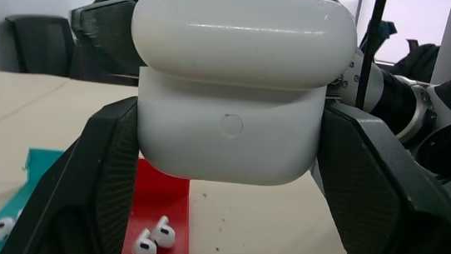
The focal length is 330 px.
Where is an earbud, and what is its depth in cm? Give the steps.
Pixel: (144, 248)
Endpoints: (133, 246), (156, 246)
Span in the image = 156 - 133 = 23 px
Physical span ~ 1.6 cm
Depth = focal length * physical span / span in the image = 330 * 1.6 / 23 = 23.0 cm
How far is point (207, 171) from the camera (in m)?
0.088
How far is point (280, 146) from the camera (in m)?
0.084
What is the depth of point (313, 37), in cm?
7.6
